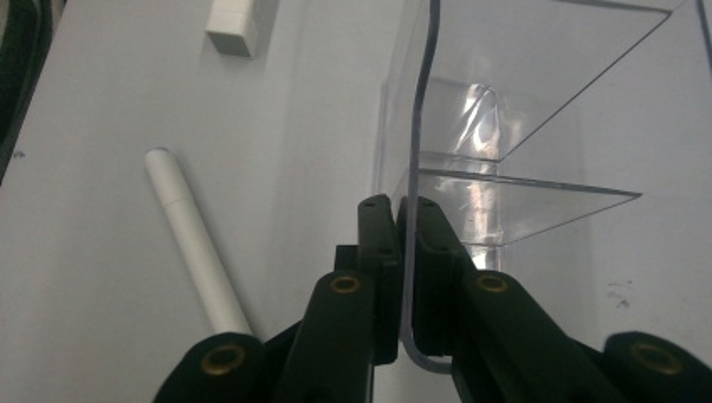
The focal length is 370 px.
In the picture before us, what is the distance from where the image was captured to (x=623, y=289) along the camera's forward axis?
172mm

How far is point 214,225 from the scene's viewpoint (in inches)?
6.66

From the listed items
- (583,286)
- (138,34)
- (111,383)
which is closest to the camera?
(111,383)

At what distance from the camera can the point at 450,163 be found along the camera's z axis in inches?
7.31

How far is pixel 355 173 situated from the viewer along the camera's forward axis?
0.179 meters

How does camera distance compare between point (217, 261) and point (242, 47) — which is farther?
point (242, 47)

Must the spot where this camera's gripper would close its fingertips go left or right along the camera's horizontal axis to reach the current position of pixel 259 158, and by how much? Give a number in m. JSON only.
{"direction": "left", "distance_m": 0.056}

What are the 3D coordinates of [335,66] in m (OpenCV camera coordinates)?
(-0.011, -0.071, 0.193)

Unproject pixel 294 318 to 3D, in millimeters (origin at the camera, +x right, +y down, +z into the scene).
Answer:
(-27, 52, 161)

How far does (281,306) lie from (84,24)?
0.182 metres

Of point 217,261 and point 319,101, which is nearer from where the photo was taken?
point 217,261

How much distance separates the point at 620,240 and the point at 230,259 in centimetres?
18.7

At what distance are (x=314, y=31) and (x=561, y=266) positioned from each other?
0.174 metres

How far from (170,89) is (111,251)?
0.274 ft

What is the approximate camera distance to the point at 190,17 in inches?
7.71

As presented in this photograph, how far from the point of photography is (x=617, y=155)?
18.8 centimetres

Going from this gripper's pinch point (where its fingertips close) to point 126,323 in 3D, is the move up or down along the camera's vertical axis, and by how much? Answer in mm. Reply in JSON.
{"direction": "down", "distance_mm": 46}

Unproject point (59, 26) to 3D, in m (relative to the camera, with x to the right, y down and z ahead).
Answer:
(-0.157, -0.093, 0.192)

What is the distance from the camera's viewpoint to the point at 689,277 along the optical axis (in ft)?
0.572

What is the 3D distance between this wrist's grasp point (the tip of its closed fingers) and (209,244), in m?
0.088

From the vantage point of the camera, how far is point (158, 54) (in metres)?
0.190

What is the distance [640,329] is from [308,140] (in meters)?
0.180

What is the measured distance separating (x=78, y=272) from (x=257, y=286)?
0.080 meters

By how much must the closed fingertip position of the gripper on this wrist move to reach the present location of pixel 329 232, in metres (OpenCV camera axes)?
(-0.021, 0.008, 0.059)

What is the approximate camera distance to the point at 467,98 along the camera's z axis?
0.183m

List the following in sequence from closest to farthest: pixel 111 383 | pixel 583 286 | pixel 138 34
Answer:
pixel 111 383
pixel 583 286
pixel 138 34

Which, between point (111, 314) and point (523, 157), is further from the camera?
point (523, 157)
